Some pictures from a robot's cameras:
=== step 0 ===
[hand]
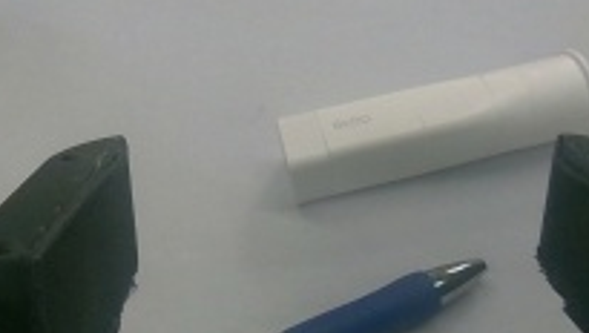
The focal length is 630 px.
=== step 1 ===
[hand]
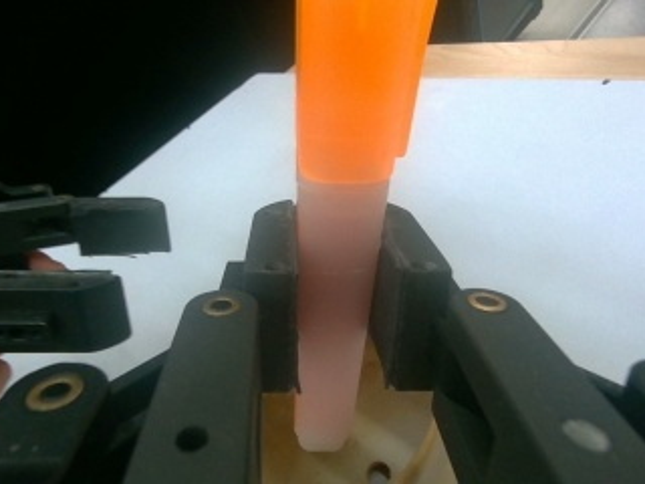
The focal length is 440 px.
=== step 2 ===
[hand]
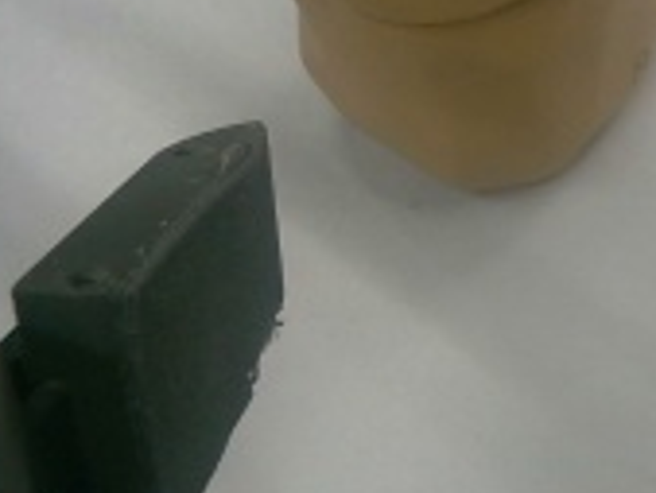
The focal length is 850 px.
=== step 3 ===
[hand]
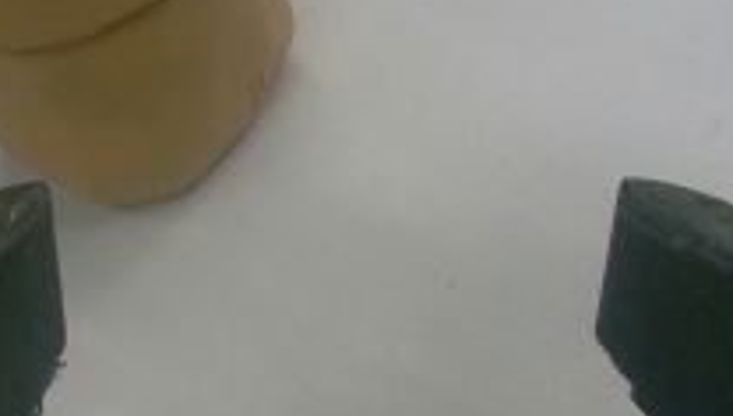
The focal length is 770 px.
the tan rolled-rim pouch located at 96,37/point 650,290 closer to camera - point 650,290
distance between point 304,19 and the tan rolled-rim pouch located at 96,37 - 0.093 meters
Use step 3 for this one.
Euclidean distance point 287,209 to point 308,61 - 0.050 meters
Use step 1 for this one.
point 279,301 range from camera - 0.078 meters
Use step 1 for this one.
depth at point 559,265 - 0.223 meters
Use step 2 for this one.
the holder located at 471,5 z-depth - 0.133 meters
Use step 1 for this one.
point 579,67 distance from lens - 0.369 meters
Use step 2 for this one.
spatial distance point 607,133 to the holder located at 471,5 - 0.067 meters
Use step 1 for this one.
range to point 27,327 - 0.118 meters
